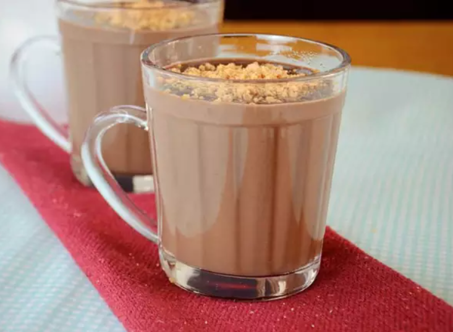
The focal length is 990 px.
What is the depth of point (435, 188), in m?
0.478
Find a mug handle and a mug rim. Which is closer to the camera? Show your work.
Mug handle: pixel (105, 174), depth ≈ 41.0 cm
Mug rim: pixel (309, 77), depth ≈ 35.0 cm
Comparison: 35.0 < 41.0
Closer to the camera: mug rim
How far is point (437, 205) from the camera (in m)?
0.459
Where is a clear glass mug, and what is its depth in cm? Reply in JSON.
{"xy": [233, 163], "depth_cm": 35.6}
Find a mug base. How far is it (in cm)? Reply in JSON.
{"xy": [238, 282], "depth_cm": 37.2}
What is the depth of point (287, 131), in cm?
35.4
